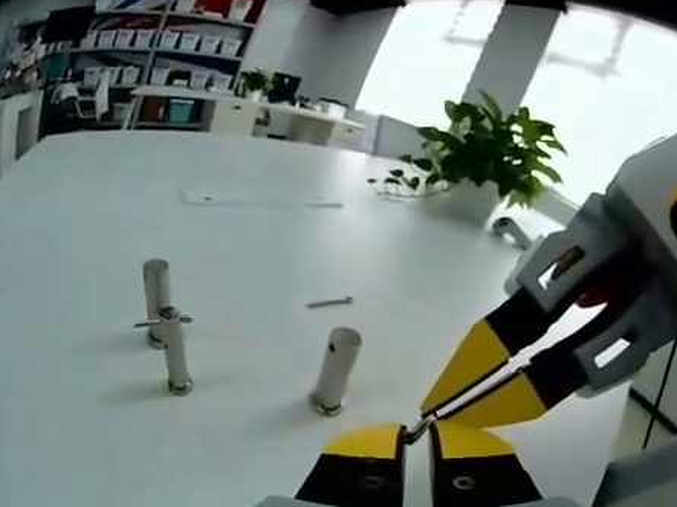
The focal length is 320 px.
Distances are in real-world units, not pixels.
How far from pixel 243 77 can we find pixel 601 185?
3.48 m

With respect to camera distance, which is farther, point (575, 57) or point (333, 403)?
point (575, 57)

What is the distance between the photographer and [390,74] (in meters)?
3.79

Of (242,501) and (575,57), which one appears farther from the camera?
(575,57)

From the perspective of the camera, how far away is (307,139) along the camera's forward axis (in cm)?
358.2

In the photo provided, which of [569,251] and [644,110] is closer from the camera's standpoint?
[569,251]

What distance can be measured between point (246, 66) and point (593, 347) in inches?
222.78

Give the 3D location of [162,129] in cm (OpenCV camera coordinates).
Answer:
(-262.8, -180.1, 395.9)

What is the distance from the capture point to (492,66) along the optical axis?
240.9 centimetres

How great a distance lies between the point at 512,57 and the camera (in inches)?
87.89

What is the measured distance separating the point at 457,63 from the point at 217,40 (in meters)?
3.54

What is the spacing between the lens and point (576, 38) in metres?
1.78

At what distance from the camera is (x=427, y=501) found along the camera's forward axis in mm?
153

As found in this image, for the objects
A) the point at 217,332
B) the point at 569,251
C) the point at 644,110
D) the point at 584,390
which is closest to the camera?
the point at 584,390

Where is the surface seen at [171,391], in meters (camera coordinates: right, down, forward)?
(-0.119, 0.088, 0.186)

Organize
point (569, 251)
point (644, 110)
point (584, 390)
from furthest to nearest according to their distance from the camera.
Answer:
point (644, 110) > point (569, 251) > point (584, 390)

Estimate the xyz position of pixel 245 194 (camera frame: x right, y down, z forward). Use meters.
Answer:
(-0.164, -0.102, 0.541)

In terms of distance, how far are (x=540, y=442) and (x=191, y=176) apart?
2.149 ft

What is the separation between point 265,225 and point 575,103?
8.879 feet

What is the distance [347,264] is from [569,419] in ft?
1.05

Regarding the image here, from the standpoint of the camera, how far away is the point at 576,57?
5.952ft

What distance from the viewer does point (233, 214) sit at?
1.501ft

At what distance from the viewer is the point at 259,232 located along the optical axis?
42.8cm
